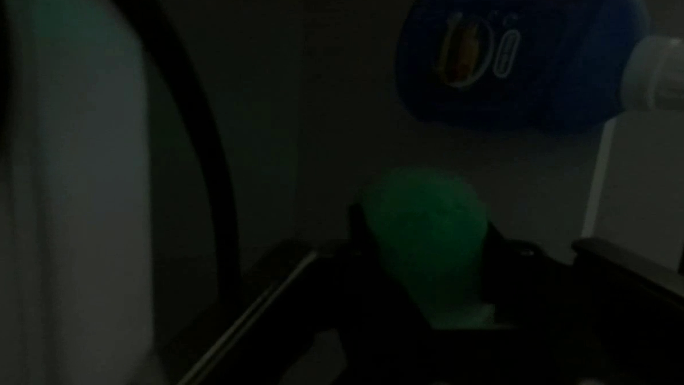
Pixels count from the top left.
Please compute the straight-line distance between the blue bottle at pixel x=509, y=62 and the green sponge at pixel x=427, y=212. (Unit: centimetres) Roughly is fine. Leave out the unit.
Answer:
8
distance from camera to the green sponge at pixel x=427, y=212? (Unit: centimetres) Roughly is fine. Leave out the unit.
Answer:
14
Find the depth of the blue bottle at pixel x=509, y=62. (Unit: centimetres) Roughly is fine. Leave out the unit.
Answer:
17
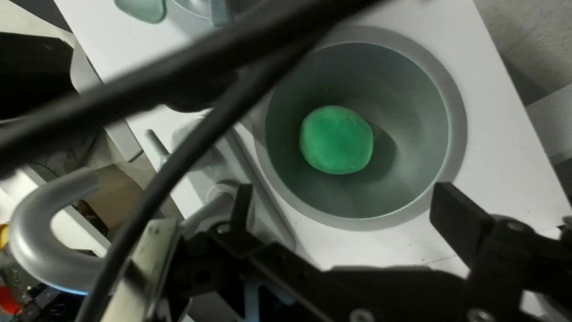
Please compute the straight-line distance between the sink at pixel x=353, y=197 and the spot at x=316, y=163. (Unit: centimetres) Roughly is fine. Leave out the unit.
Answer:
4
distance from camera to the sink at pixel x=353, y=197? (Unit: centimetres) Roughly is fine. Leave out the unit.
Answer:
29
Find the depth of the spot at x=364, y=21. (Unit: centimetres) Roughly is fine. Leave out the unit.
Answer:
24
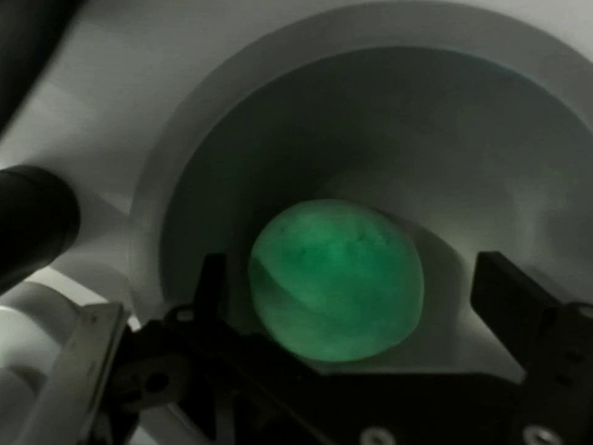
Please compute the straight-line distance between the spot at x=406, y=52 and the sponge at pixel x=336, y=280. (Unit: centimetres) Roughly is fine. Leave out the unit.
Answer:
7
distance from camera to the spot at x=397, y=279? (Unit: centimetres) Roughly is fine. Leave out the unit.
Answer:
14
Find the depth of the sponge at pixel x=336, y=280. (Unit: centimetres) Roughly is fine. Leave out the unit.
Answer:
14
